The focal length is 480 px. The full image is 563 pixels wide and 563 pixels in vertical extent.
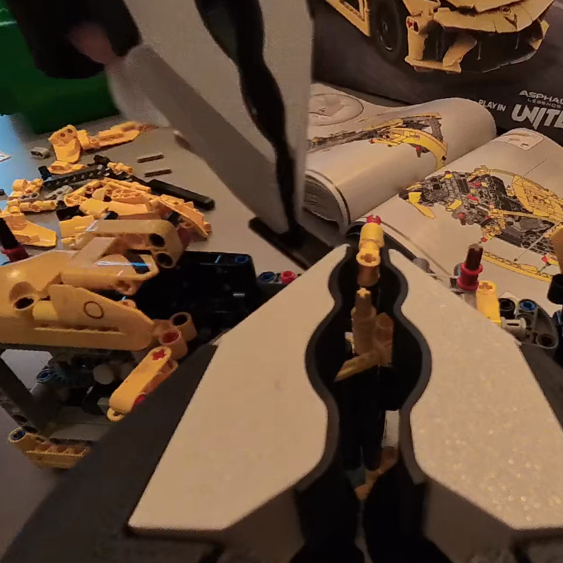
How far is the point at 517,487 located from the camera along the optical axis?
0.06 m

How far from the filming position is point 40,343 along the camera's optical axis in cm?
17.3

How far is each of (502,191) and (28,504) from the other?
0.34 metres

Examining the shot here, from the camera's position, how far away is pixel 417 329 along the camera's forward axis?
3.77 inches

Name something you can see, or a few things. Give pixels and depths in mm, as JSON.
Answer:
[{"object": "raised red axle", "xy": [471, 264], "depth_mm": 142}, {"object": "yellow fender", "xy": [6, 301], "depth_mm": 170}]

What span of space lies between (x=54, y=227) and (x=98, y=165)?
3.02 inches

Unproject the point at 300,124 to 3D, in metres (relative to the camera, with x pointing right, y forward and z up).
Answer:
(0.009, 0.158, 0.050)

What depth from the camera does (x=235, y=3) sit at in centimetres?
15.7

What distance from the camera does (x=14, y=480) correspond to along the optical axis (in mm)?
251

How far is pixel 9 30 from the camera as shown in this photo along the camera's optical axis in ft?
1.65

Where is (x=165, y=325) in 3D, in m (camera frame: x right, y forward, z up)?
(-0.036, 0.175, -0.015)

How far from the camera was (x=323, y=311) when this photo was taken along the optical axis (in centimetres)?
10.5

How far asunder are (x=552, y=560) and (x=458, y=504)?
0.043 feet

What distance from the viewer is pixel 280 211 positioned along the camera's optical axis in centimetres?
15.9
